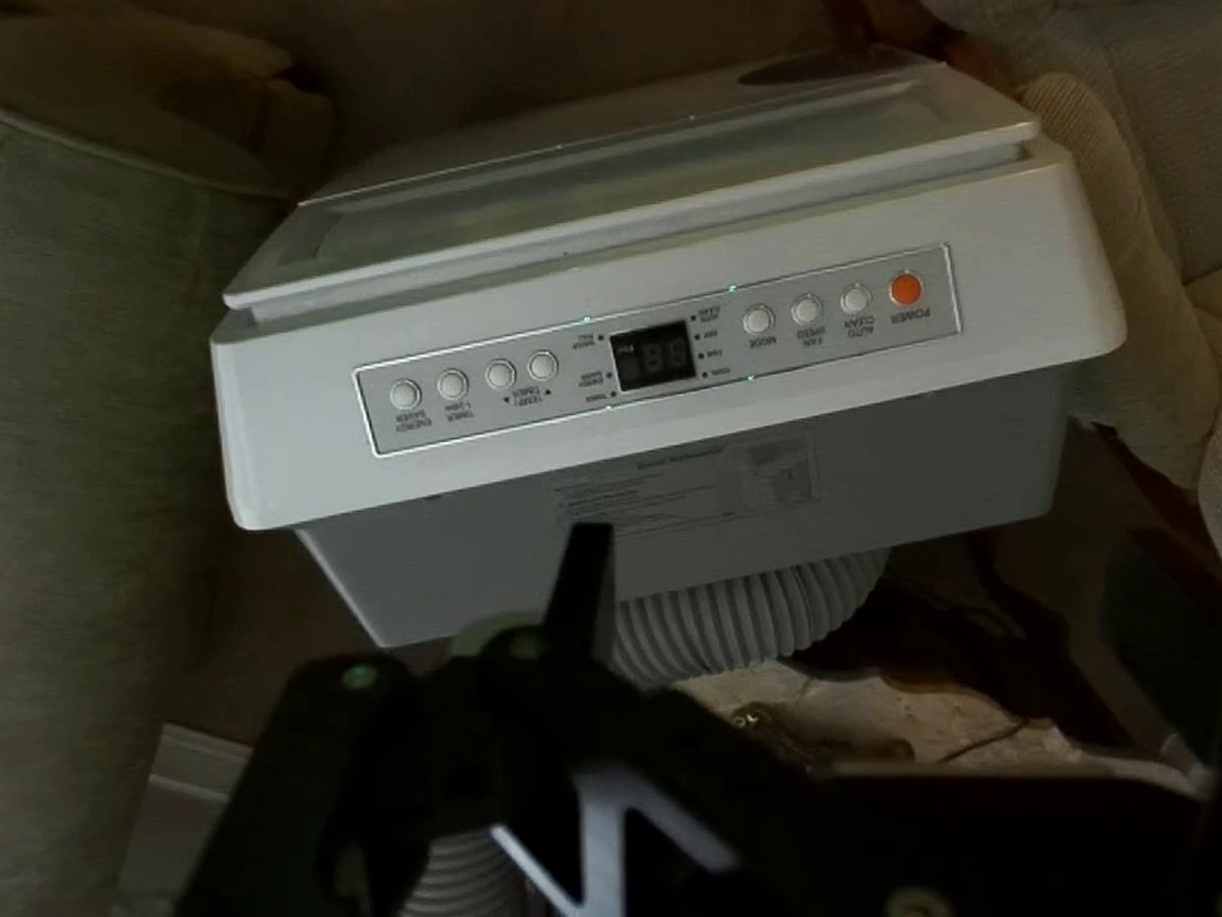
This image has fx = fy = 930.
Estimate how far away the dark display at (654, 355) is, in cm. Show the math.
Real size ≈ 4.0 cm
Opposite edges: (615, 363), (690, 349)
Size in the image = √((690 − 615)² + (363 − 349)²) = 76 px
Distance from the camera = focal length × real size / size in the image = 930 × 4.0 / 76 = 48.9 cm
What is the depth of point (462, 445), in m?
0.494
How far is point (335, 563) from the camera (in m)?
0.544
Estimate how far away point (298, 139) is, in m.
1.117
